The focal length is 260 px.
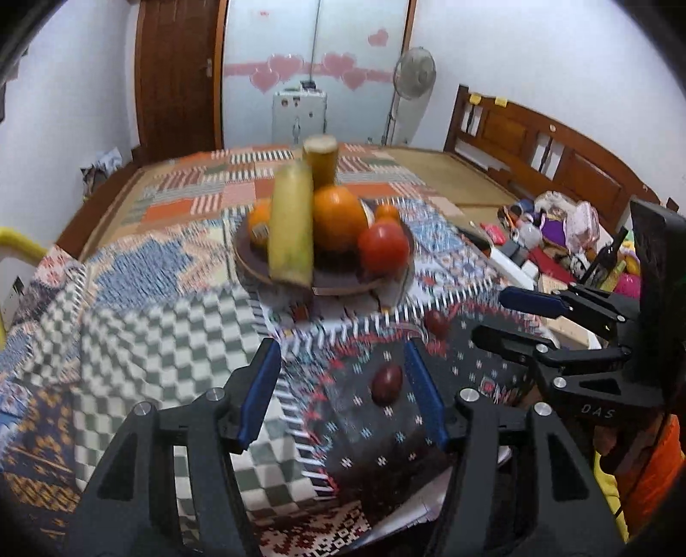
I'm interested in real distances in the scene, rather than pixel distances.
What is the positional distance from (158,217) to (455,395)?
85.1 centimetres

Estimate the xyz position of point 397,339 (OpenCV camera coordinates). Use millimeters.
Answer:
(44, 52, 208)

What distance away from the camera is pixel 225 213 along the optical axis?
67.9cm

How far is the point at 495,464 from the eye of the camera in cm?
4.4

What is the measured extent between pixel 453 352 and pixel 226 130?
2.163m

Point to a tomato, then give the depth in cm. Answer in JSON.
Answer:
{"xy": [384, 247], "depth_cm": 21.2}

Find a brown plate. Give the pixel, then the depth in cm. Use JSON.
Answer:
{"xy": [339, 285], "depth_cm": 22.4}

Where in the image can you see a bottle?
(607, 257)

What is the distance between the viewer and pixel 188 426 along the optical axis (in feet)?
0.189

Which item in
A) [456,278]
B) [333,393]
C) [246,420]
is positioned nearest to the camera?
[246,420]

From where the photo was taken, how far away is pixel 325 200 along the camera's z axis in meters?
0.229

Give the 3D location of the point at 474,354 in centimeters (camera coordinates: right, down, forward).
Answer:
(11.4, 6.8, 20.3)

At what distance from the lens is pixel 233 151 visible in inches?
44.04

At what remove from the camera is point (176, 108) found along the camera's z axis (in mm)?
1749

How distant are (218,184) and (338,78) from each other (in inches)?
62.00

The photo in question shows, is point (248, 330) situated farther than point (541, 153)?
No

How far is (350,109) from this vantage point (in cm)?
189.7

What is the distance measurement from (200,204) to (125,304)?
61.0cm

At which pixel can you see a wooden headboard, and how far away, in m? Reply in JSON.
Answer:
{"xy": [536, 142], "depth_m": 0.956}

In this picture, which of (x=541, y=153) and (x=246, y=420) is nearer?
(x=246, y=420)

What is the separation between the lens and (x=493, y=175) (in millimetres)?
1266
